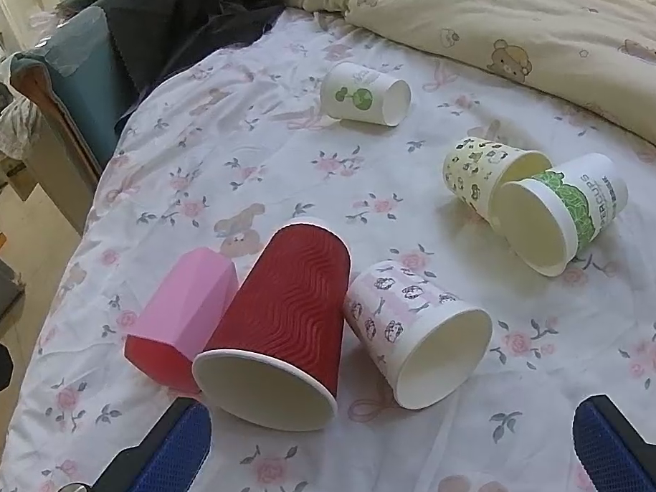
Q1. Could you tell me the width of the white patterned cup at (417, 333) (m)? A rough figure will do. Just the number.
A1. 0.06

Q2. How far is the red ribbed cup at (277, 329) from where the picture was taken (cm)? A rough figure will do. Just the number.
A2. 23

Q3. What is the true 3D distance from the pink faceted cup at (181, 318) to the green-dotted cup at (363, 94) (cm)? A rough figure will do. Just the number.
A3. 29

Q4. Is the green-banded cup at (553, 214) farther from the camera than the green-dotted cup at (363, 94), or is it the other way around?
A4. green-dotted cup

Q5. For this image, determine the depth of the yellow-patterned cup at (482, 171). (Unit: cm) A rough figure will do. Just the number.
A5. 31

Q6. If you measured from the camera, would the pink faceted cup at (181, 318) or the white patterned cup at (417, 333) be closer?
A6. white patterned cup

